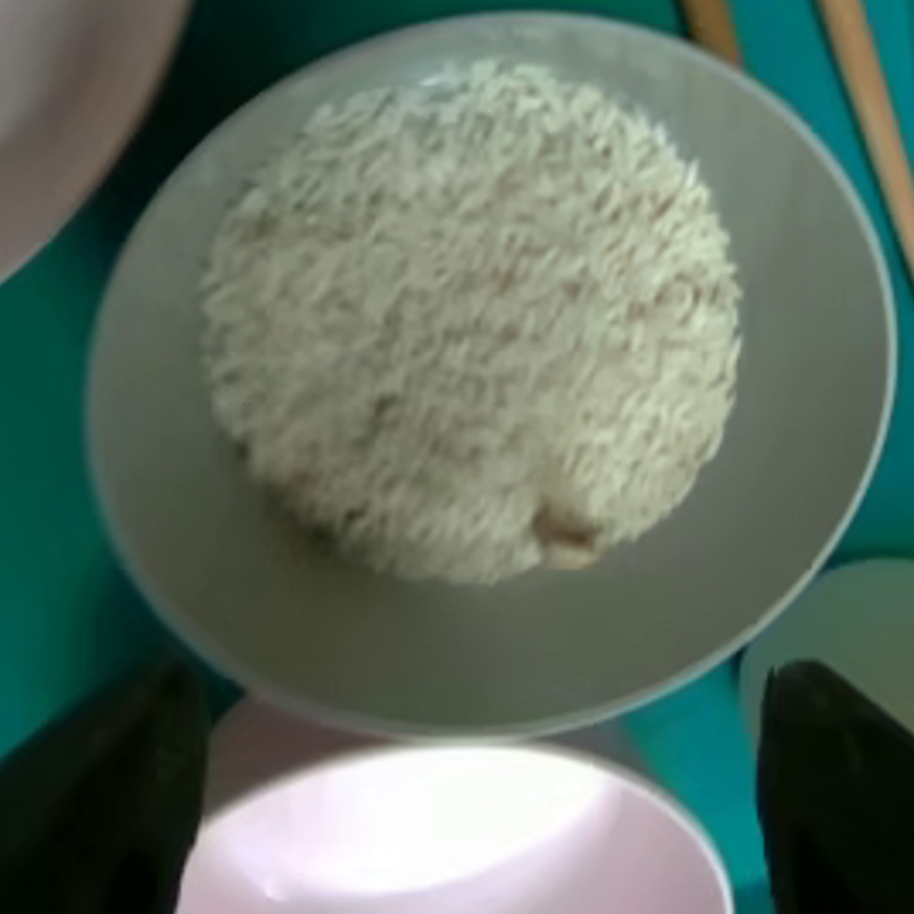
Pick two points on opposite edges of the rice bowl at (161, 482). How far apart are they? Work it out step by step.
True size ~ 12.0 cm
Opposite edges: (90, 375), (895, 375)
Size in pixels = 895 - 90 = 805 px
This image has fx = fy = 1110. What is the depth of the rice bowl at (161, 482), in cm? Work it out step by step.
Distance = focal length * true size / size in pixels = 1110 * 12.0 / 805 = 16.5 cm
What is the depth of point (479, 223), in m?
0.19
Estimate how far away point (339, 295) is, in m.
0.19
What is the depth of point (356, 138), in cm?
17.8
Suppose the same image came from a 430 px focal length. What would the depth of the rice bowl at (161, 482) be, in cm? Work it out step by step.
Distance = focal length * true size / size in pixels = 430 * 12.0 / 805 = 6.4 cm
